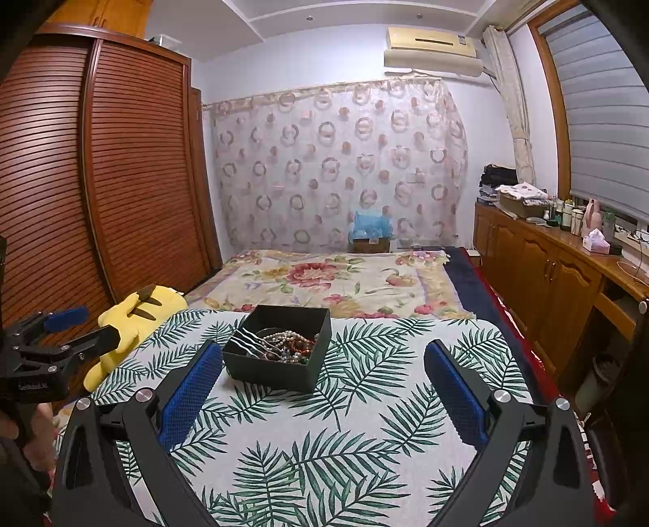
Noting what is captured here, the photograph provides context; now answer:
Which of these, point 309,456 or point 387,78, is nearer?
point 309,456

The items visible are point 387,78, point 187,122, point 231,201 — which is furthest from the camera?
point 231,201

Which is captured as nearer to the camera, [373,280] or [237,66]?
[373,280]

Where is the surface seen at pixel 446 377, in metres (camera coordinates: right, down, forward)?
(0.050, 0.042, 0.086)

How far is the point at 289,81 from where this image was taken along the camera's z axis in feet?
5.673

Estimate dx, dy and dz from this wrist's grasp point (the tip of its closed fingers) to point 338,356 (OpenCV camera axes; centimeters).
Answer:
(2.1, 8.9, 23.4)

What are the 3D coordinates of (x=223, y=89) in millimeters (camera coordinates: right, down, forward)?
(-970, -1791, 1798)

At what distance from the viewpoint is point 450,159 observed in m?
1.762

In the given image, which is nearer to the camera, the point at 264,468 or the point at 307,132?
the point at 264,468

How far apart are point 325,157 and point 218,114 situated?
1161 millimetres

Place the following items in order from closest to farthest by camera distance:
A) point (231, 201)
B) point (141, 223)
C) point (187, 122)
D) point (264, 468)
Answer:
point (264, 468) → point (141, 223) → point (187, 122) → point (231, 201)

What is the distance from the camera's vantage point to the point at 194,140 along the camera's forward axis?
1.204m

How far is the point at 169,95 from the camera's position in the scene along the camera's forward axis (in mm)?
896

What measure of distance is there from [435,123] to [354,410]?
2.200 metres

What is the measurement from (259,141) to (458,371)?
2.332 meters

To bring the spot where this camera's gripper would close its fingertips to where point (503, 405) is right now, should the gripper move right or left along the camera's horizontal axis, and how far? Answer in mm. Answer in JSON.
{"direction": "right", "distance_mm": 57}

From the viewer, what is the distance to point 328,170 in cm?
201.7

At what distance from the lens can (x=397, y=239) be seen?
2.140 m

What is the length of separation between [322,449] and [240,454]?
0.309 ft

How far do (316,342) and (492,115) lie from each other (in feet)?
8.036

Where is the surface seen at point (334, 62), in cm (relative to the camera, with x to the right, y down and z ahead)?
(10.3, -184.7, 160.8)

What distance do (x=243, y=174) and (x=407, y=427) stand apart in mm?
2316

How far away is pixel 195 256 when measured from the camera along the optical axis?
4.296ft

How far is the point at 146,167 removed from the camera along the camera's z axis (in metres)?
0.878

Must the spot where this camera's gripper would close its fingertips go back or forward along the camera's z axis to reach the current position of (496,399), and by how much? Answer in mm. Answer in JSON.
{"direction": "back", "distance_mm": 69}

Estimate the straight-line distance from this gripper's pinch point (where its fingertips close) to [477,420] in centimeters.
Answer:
8.6

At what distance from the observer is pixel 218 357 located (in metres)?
0.107
